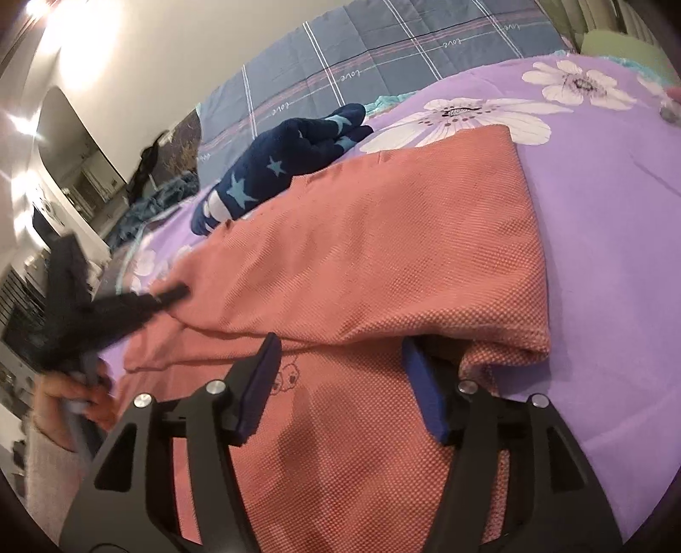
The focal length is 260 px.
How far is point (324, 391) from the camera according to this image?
11.0 cm

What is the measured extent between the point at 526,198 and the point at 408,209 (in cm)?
7.0

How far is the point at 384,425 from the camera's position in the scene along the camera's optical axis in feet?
0.279

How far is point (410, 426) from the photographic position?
8.0cm

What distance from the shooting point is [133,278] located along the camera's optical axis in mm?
553

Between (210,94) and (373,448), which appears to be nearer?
(373,448)

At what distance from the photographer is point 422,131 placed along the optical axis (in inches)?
8.40

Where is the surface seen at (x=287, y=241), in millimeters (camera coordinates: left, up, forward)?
(42, 21, 198)

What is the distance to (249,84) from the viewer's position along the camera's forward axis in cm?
75.9

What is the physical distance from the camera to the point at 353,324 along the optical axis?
0.122 m

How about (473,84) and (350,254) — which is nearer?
(350,254)

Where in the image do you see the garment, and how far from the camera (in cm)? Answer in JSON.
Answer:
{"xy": [384, 239], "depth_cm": 14.5}

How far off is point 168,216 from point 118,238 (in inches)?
22.10

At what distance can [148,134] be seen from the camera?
1.061 metres

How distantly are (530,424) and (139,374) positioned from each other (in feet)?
1.051

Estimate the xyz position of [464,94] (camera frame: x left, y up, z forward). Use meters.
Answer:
(-0.189, 0.270, 0.303)

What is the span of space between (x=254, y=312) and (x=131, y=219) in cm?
115.2

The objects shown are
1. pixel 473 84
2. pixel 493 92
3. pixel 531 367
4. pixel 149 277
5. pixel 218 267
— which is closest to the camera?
pixel 531 367
